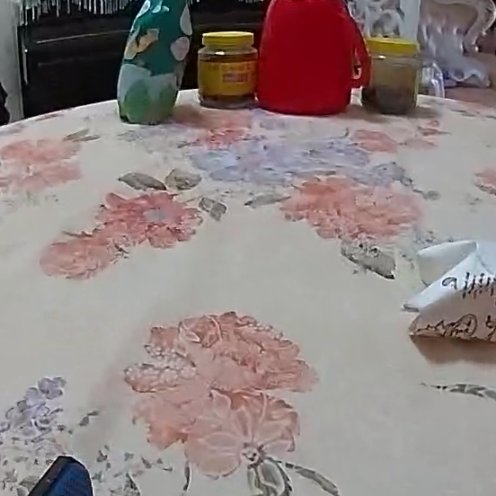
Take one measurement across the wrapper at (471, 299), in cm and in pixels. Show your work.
Actual span ≈ 5.5 cm
Edges: (468, 341), (477, 241)
Apparent span = √((477 - 468)² + (341 - 241)²) = 100 px
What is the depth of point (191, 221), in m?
0.419
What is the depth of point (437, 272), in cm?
30.9
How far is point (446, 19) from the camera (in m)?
3.067
